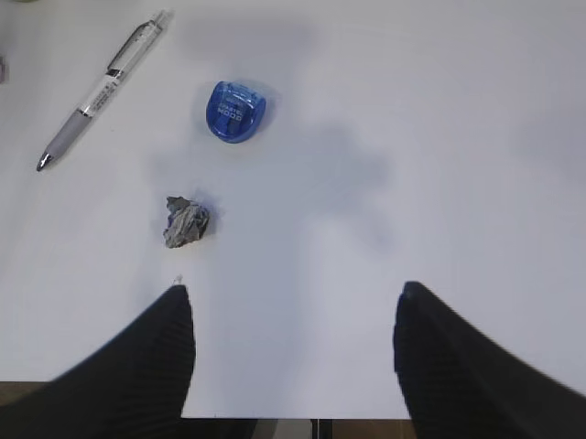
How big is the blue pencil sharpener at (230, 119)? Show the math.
True span ≈ 4.0 cm
Opposite edges: (222, 139), (245, 87)
Apparent span = √((245 − 222)² + (139 − 87)²) = 57 px
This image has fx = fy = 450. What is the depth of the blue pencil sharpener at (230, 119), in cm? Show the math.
Depth = focal length × true span / apparent span = 450 × 4.0 / 57 = 31.6 cm
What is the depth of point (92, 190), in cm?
33.4
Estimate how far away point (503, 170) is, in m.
0.306
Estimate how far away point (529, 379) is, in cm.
7.4
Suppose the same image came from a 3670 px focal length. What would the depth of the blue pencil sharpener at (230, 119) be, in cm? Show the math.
Depth = focal length × true span / apparent span = 3670 × 4.0 / 57 = 257.5 cm
